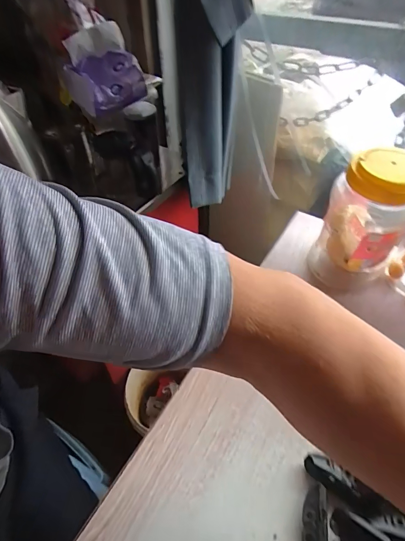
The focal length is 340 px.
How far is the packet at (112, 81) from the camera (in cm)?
62.3
